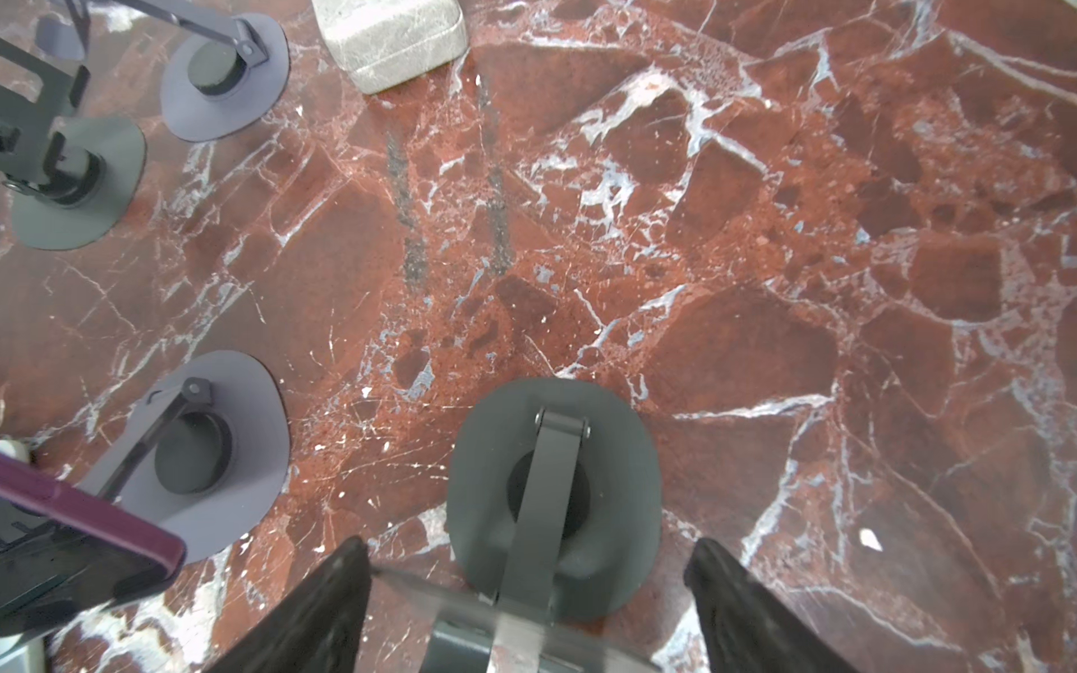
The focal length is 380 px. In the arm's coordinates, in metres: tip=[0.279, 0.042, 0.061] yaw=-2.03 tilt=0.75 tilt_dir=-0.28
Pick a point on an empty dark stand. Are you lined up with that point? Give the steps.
Empty dark stand: at (612, 466)
Where the gripper would land if lowered vertically: (543, 532)
Offset right in the picture ≈ 0.024 m
Offset up in the picture ≈ 0.020 m
Picture right, in the arm's axes = (cos(yaw), sin(yaw)) = (cos(-2.03), sin(-2.03)) = (-0.443, -0.896)
Picture up, in the arm's axes = (-sin(yaw), cos(yaw)) = (0.896, -0.443)
Move = offset right × picture right + offset up × picture up = 0.024 × (-0.443, -0.896) + 0.020 × (0.896, -0.443) = (0.007, -0.030) m
Goal = tip + move = (0.279, 0.042) + (0.007, -0.030) = (0.286, 0.012) m
Distance to move = √(0.007² + (-0.030)²) = 0.031 m
Lined up (within 0.02 m)? 0.031 ≥ 0.02, so no
